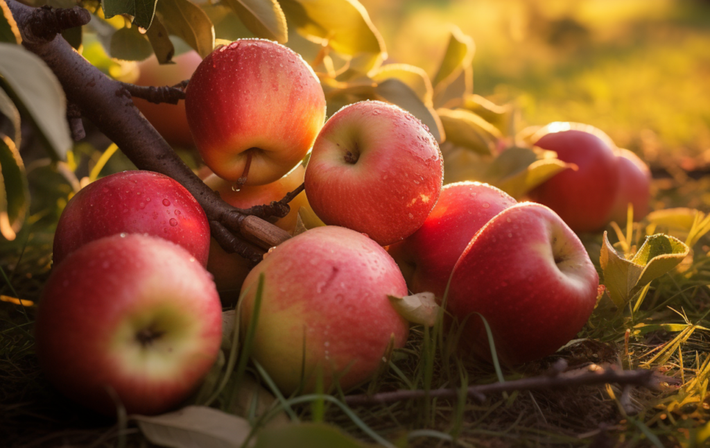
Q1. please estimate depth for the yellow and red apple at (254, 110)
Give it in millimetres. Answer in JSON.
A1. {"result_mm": 383}

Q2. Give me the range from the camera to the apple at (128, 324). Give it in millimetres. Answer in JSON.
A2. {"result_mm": 307}

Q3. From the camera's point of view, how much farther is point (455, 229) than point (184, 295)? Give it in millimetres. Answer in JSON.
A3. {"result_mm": 94}

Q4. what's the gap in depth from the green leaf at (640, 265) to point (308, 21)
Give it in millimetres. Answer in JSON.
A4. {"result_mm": 101}

